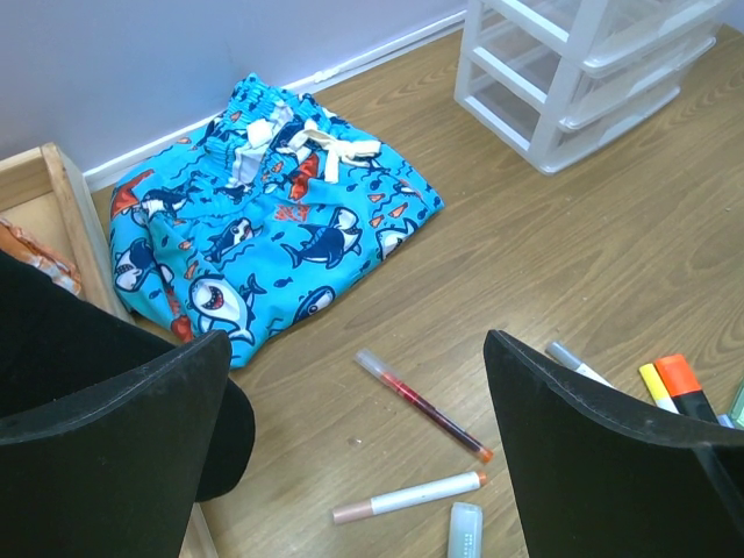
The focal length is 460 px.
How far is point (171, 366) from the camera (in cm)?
11.1
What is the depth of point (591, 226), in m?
0.48
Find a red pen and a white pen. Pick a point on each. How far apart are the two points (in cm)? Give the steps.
Red pen: at (424, 406), depth ≈ 38.6 cm
White pen: at (407, 496), depth ≈ 35.3 cm
Difference across the image ≈ 6.4 cm
Depth difference = 38.6 − 35.3 = 3.3 cm
Straight-line distance = √(difference across the image² + depth difference²) = √(6.4² + 3.3²) = 7.2 cm
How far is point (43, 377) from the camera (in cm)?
14.1
